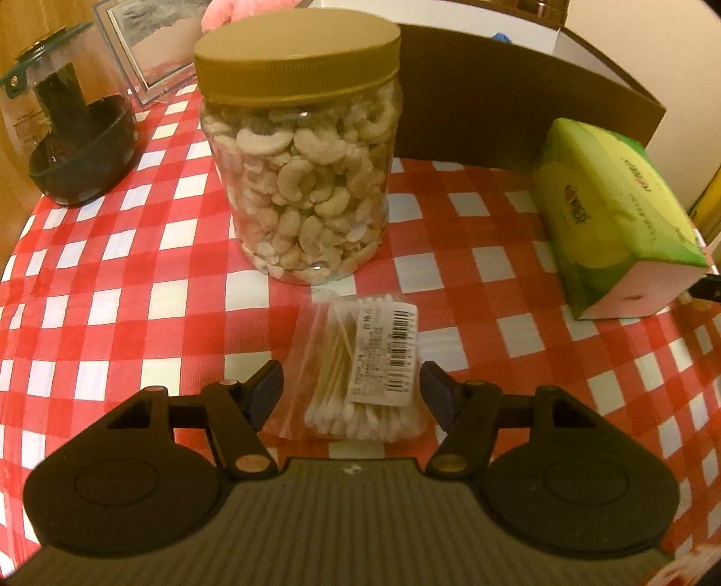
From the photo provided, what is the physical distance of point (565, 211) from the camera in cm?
20.0

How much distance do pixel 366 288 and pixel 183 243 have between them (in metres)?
0.135

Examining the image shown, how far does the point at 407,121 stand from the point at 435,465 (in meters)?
0.246

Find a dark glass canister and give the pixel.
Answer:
(68, 131)

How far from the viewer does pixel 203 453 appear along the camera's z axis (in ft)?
0.458

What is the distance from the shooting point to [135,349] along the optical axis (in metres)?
0.177

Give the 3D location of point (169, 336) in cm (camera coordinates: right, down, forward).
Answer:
(-11.2, 3.1, 18.4)

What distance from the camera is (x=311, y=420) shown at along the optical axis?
15.1 cm

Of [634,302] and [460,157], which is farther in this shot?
[460,157]

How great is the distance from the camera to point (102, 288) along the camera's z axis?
0.198 meters

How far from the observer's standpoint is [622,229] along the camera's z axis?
0.142m

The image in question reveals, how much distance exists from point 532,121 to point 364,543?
0.289 meters

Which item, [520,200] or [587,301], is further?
[520,200]

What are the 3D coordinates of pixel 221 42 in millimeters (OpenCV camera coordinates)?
(-55, -103, 107)

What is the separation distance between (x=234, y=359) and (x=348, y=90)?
14.8 cm

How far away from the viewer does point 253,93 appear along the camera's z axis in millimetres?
105

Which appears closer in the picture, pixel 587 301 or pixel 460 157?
pixel 587 301

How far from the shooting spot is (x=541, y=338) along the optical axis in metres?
0.189
